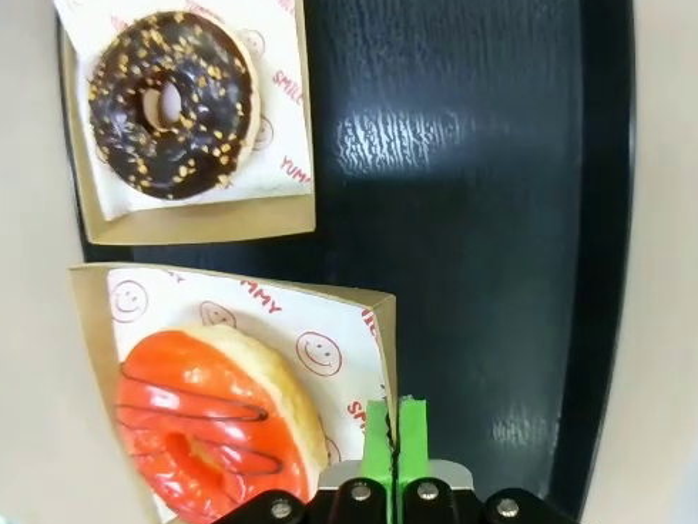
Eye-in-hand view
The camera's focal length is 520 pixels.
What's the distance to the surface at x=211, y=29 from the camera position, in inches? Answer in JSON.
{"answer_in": 8.3}
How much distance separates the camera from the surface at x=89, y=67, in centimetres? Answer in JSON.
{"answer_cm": 22.7}
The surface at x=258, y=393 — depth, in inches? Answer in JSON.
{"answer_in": 6.0}
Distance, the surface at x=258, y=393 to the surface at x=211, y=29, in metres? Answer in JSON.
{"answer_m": 0.160}
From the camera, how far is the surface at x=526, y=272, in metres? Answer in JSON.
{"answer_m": 0.253}
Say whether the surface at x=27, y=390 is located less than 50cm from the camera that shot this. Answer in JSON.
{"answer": true}
